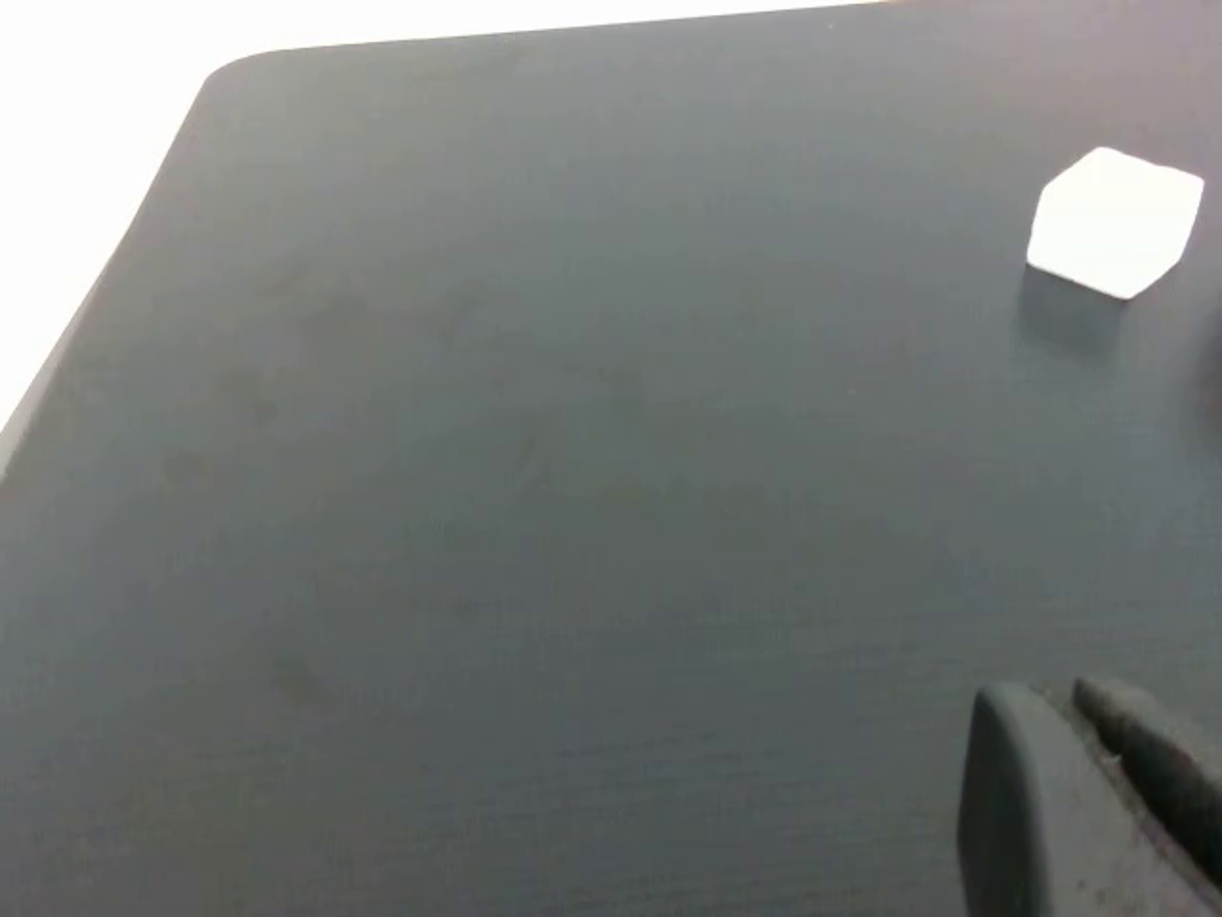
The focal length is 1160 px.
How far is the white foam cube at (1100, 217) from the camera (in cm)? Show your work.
Real span ≈ 4.7 cm
Opposite edges: (1041, 198), (1185, 246)
Apparent span = √((1185 − 1041)² + (246 − 198)²) = 152 px
Depth = focal length × real span ÷ apparent span = 1160 × 4.7 ÷ 152 = 35.9 cm
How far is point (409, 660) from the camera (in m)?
0.263
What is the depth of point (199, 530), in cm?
30.3
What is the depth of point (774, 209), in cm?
41.9
